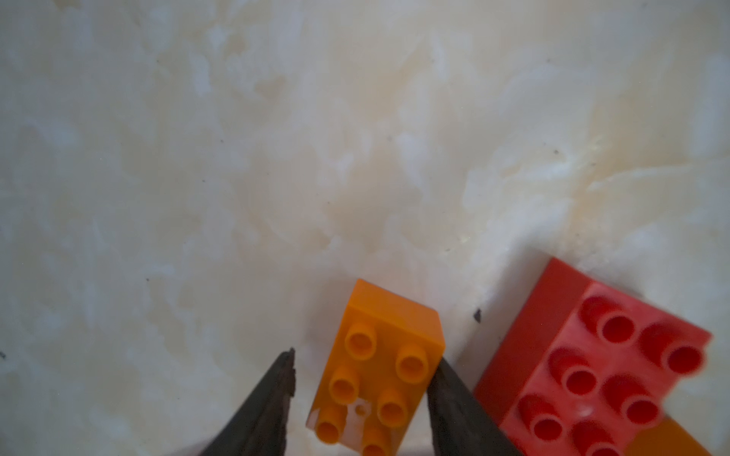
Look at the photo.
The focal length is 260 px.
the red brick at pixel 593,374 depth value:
2.6 inches.
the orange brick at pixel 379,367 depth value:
3.1 inches.
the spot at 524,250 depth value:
3.4 inches.
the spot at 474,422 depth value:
2.5 inches.
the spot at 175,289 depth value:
4.4 inches.
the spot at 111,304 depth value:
4.7 inches.
